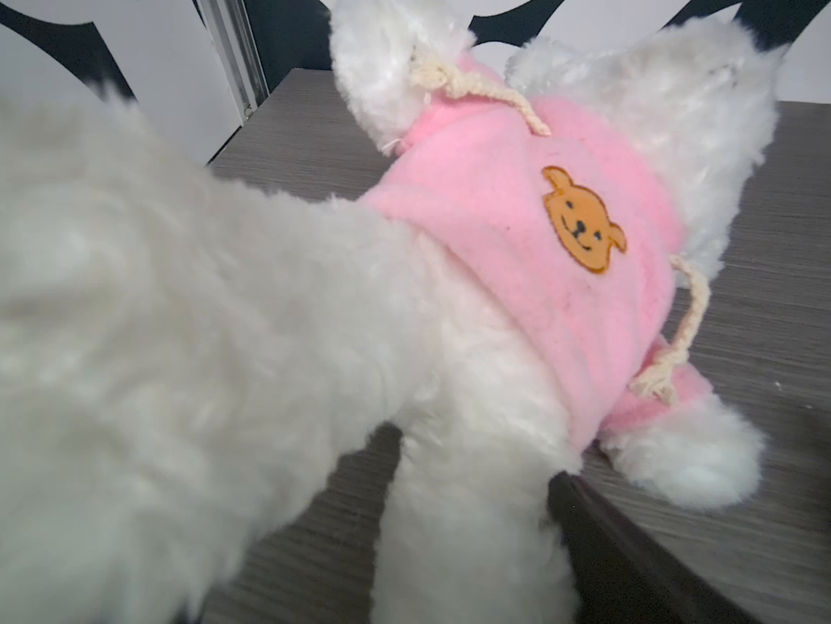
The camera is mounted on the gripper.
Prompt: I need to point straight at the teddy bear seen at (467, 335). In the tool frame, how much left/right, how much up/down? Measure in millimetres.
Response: Go 24 millimetres right and 37 millimetres up.

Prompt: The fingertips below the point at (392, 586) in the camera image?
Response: No.

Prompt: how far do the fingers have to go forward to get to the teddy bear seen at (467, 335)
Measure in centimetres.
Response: Roughly 1.9 centimetres.

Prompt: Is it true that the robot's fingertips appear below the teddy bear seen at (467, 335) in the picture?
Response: Yes.

